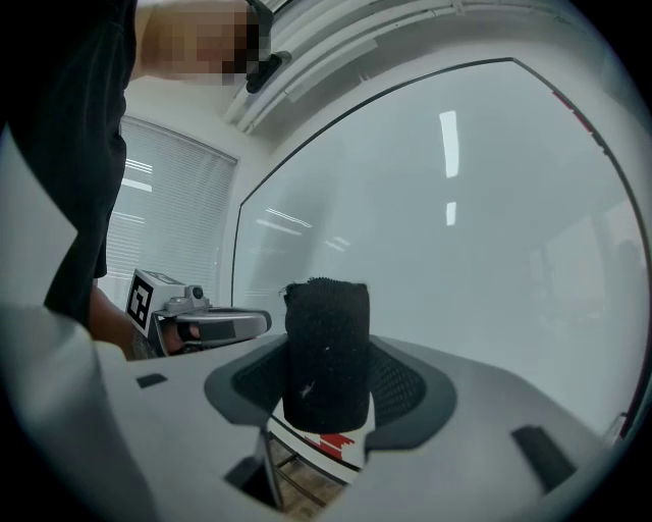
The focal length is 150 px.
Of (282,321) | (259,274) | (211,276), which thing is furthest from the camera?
(211,276)

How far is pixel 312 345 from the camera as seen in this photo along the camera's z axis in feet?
0.262

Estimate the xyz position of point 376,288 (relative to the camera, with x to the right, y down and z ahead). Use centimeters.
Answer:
(8.1, 4.4, 24.6)

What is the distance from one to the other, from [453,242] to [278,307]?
1.360 ft

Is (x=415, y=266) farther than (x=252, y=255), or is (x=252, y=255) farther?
(x=252, y=255)

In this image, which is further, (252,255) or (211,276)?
(211,276)

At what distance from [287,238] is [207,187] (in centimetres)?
105.4

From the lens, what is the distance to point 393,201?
0.805 ft

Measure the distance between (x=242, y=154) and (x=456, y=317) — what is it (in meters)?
1.738

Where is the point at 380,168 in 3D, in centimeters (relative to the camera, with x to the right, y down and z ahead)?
(10.5, -18.3, 26.8)

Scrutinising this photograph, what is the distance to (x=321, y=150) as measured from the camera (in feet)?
1.279

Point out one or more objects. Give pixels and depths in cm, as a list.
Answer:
- whiteboard (459,224): 17.6 cm

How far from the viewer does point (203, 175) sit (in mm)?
888

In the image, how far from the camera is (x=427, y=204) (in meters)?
0.209

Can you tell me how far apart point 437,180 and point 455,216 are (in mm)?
68

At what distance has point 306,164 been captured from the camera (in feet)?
1.394

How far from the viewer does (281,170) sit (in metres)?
0.520

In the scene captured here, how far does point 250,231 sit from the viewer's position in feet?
1.992
